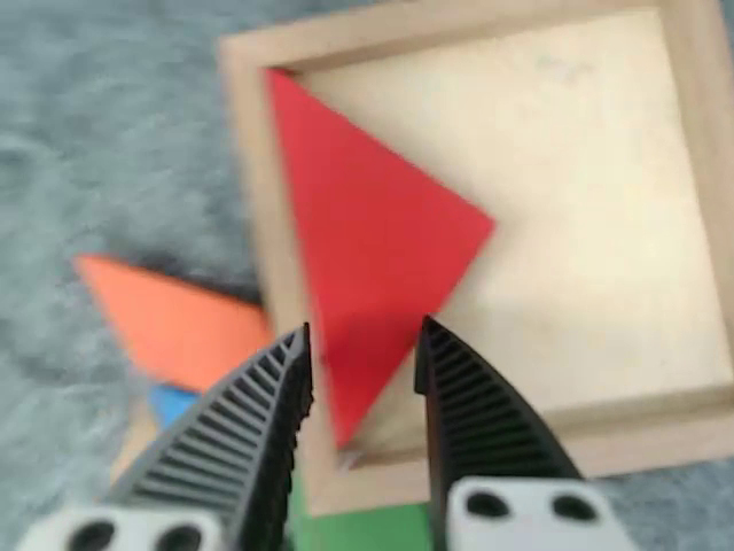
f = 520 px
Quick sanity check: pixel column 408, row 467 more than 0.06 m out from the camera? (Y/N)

Y.

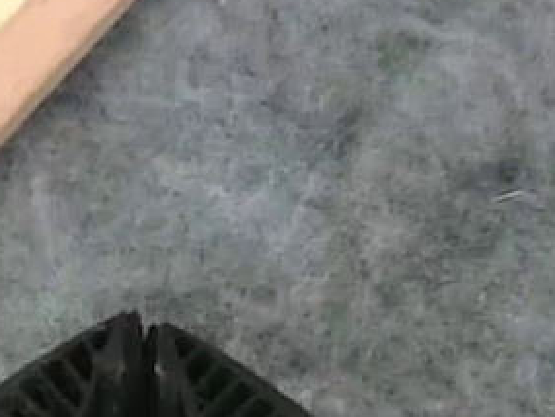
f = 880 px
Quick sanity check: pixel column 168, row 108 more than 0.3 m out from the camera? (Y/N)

N.

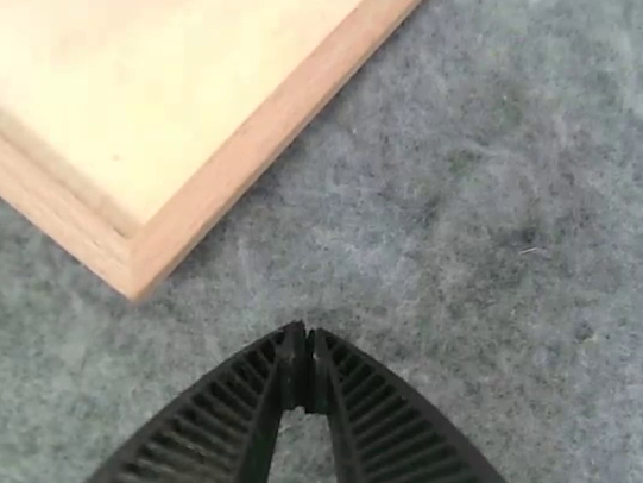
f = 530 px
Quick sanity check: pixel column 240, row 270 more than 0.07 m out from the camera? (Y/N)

Y.

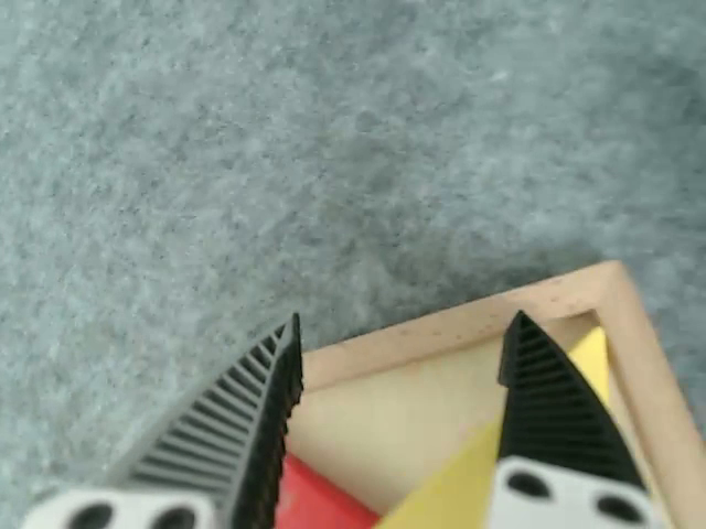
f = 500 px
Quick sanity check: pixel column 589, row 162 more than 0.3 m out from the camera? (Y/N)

N.

